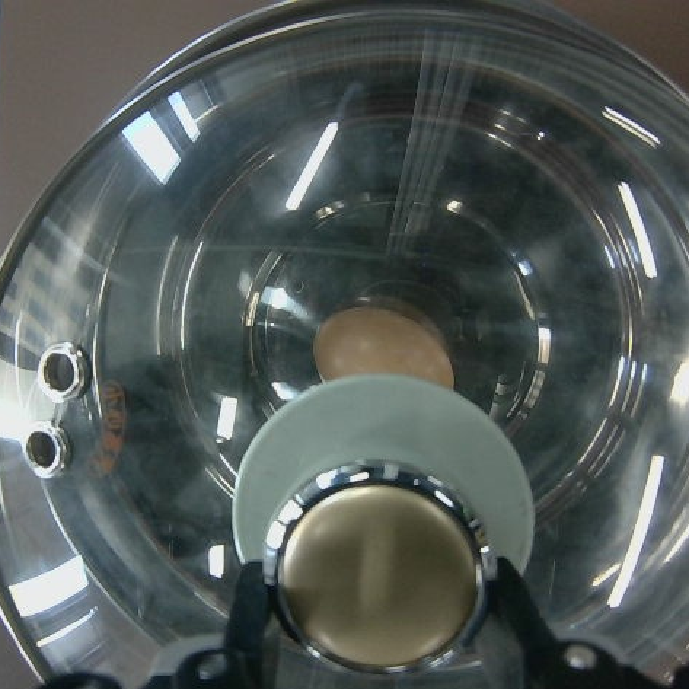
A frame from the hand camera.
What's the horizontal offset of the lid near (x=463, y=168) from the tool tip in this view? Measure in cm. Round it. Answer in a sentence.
The left/right gap between the gripper fingers and the lid near (x=463, y=168) measures 4 cm to the right.
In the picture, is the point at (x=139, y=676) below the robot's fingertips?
Yes.
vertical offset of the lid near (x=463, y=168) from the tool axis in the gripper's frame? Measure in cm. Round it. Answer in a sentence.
The TCP, moving up or down in the end effector's frame to center on the lid near (x=463, y=168), needs to go 12 cm up.
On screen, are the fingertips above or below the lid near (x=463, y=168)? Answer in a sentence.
The fingertips appear below the lid near (x=463, y=168) in the picture.
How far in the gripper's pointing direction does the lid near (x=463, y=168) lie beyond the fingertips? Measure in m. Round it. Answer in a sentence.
The forward distance from the fingertips along the gripper's pointing direction to the lid near (x=463, y=168) is 0.11 m.
